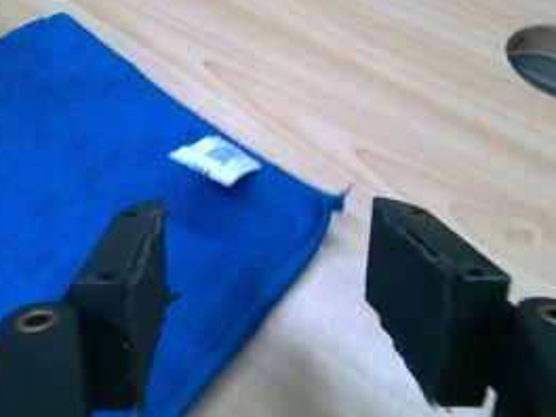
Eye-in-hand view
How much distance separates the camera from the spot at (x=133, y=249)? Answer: Around 78 mm
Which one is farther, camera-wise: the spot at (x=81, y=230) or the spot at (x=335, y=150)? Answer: The spot at (x=335, y=150)
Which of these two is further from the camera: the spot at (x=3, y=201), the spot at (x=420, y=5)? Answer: The spot at (x=420, y=5)
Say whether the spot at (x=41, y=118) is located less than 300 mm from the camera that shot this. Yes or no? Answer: Yes
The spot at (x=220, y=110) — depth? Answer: Around 182 mm
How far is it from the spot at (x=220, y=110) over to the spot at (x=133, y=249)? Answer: Around 114 mm
